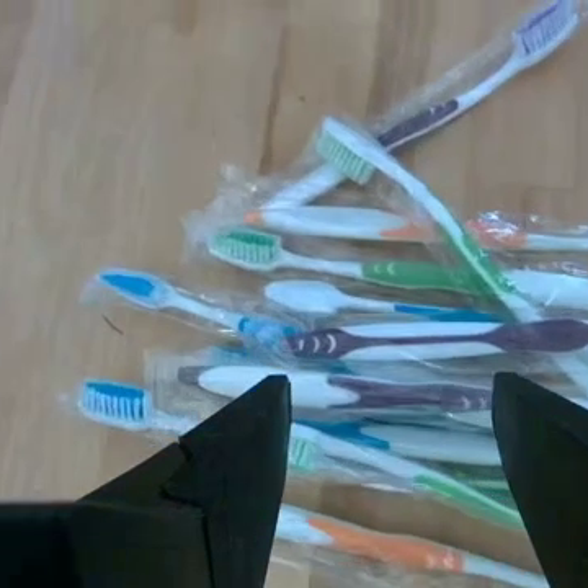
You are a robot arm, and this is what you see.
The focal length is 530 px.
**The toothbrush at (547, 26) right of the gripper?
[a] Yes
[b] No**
a

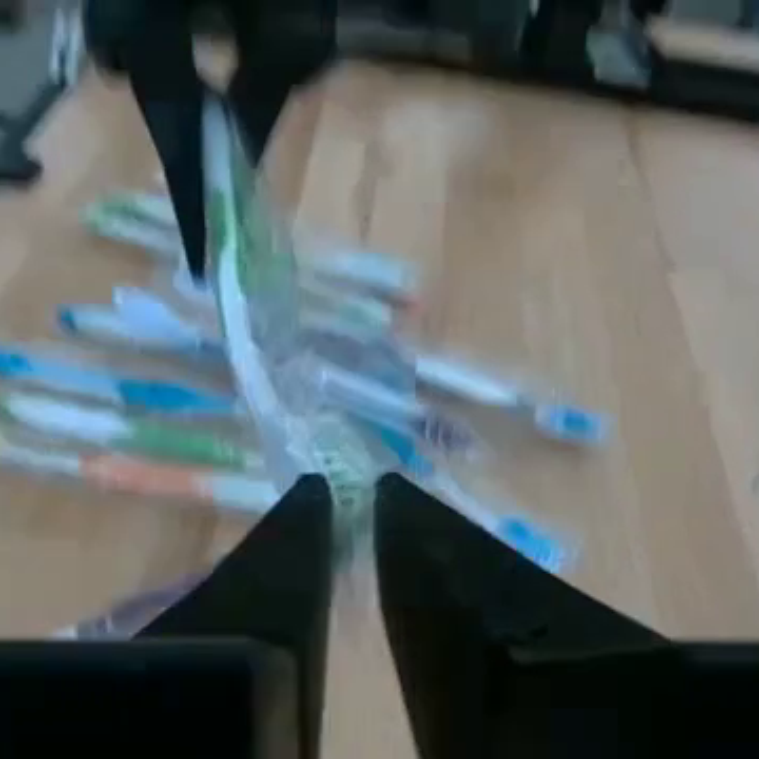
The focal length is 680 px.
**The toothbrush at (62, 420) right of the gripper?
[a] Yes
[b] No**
b

